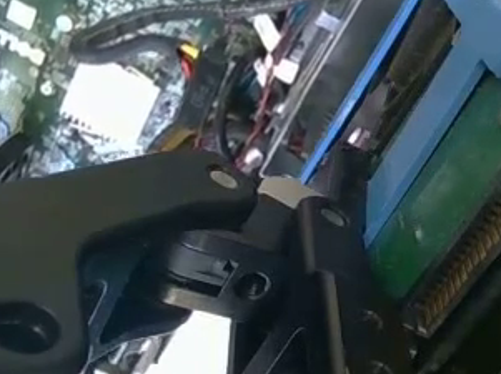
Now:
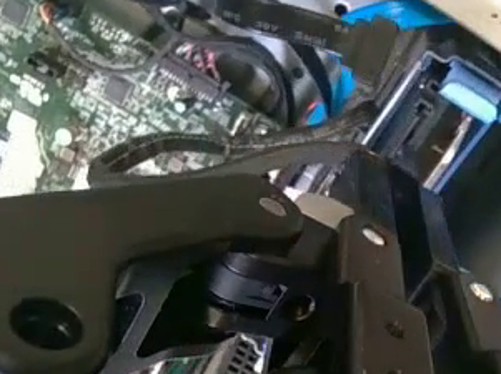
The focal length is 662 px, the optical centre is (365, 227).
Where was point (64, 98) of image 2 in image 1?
out of view
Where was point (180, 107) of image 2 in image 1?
out of view
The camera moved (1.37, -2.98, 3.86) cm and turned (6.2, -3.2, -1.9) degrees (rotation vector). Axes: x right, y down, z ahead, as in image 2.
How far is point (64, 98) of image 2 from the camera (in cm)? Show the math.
Match in image 1: out of view, so can't triangulate
Depth by eye ≈ 33.1 cm
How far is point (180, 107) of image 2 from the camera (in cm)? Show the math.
Match in image 1: out of view, so can't triangulate
Depth by eye ≈ 31.9 cm
